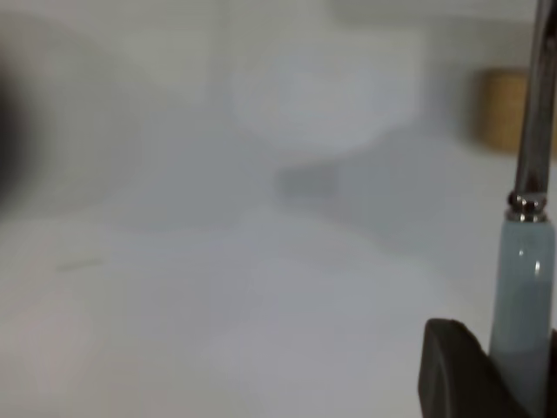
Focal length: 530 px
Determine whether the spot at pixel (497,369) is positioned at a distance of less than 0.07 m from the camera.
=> no
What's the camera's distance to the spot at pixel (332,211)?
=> about 24.7 cm
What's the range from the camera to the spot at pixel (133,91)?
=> about 23.6 cm
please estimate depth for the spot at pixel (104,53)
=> about 23.1 cm
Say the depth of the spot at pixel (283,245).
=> about 25.6 cm
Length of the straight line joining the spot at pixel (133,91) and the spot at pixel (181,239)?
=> about 7.3 cm
